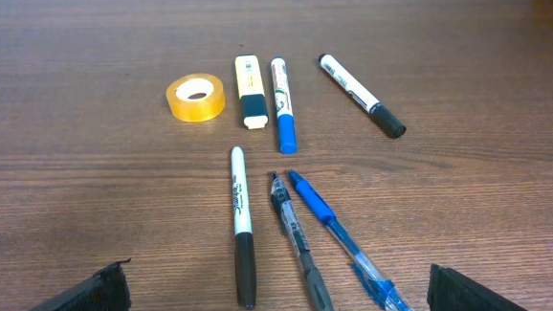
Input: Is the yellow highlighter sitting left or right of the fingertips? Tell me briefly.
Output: Confirmed: left.
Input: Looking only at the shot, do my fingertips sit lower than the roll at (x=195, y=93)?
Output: Yes.
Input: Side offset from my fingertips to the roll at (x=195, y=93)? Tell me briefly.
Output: Something like 3.4in left.
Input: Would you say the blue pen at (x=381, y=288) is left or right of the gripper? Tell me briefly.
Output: Pretty sure it's right.
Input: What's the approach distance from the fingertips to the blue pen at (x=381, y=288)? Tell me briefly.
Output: 3.0in forward.
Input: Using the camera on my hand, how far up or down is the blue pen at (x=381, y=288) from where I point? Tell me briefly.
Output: Should be 3.2in down.
